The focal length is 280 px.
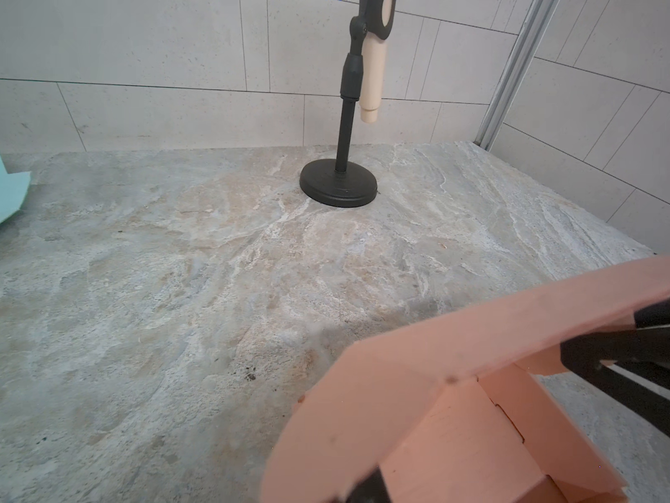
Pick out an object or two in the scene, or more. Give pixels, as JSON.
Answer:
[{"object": "box", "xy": [434, 434]}]

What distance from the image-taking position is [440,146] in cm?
62.8

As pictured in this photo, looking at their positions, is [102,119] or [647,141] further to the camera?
[647,141]

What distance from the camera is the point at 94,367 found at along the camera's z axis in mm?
195

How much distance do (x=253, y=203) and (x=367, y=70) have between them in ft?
0.701

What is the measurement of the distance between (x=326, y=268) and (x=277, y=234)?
73mm

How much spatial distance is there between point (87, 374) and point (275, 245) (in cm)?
17.8

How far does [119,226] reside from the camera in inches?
11.99

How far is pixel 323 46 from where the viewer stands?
47.9 centimetres

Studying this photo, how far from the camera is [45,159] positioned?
381 mm

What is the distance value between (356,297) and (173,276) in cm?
16.9

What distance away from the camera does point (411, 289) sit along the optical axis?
0.287 metres

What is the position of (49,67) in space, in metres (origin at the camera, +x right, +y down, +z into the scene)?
(-0.356, -0.215, 0.378)

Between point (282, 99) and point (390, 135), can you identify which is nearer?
point (282, 99)

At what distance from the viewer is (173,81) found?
43.2 cm

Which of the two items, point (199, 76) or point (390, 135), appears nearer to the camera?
point (199, 76)

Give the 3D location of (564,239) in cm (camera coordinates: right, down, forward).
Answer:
(33.8, -1.5, 40.1)

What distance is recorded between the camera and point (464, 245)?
1.173 ft
